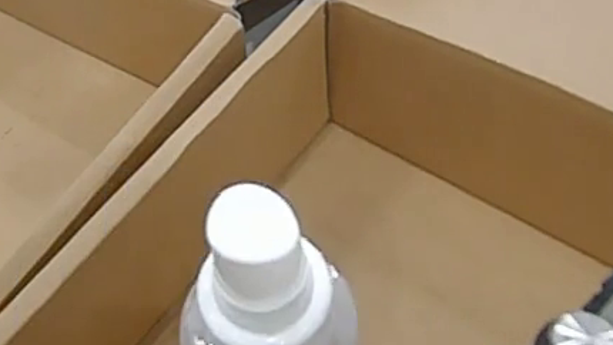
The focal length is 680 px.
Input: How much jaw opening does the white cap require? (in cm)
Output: 1.5 centimeters
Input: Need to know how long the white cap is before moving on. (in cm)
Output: 2.3 centimeters
